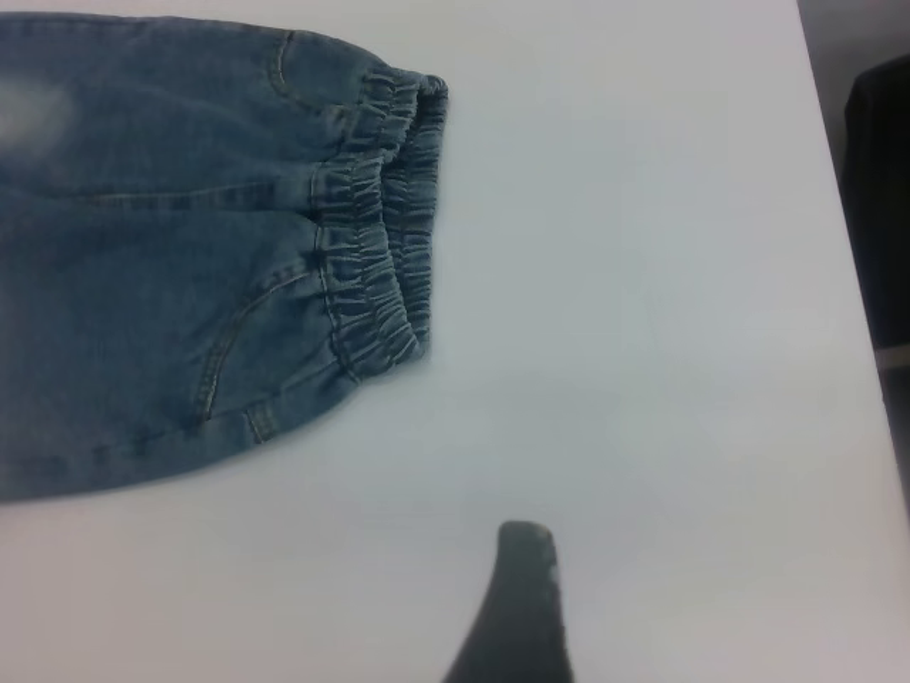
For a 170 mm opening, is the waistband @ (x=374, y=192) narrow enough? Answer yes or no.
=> Yes
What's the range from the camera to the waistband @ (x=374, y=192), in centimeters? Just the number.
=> 54.4
